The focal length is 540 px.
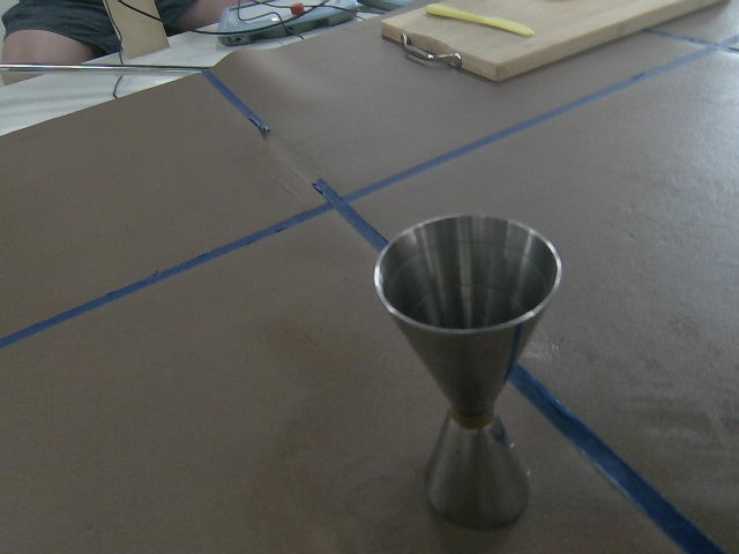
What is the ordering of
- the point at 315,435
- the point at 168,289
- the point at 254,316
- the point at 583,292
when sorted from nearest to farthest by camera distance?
the point at 315,435
the point at 583,292
the point at 254,316
the point at 168,289

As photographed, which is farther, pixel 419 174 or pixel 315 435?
pixel 419 174

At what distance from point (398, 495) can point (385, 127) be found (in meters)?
0.31

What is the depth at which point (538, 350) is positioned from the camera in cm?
26.0

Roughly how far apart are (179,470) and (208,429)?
2.2 centimetres

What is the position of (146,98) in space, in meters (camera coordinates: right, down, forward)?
(-0.239, -0.193, 0.571)

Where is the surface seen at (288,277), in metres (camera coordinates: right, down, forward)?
(-0.049, -0.002, 0.324)

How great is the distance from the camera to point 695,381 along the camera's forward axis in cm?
23.6

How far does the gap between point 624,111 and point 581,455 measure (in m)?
0.30

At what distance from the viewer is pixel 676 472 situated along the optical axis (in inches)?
8.22

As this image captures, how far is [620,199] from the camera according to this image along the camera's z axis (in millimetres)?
333

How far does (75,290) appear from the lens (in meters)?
0.35

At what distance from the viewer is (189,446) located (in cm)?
25.0

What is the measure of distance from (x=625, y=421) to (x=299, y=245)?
0.21 metres

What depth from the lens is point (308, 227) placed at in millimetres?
360

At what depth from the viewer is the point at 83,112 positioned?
0.57 meters

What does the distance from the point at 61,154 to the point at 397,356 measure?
41.2 cm

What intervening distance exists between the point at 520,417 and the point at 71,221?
36.0 cm

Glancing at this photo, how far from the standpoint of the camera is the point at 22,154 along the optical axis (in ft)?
1.70

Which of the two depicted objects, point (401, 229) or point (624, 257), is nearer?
point (624, 257)

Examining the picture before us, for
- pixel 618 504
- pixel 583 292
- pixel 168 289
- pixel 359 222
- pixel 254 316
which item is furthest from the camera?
pixel 359 222

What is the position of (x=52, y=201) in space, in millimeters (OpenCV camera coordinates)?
(-260, -65, 440)

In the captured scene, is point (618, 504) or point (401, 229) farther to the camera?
point (401, 229)
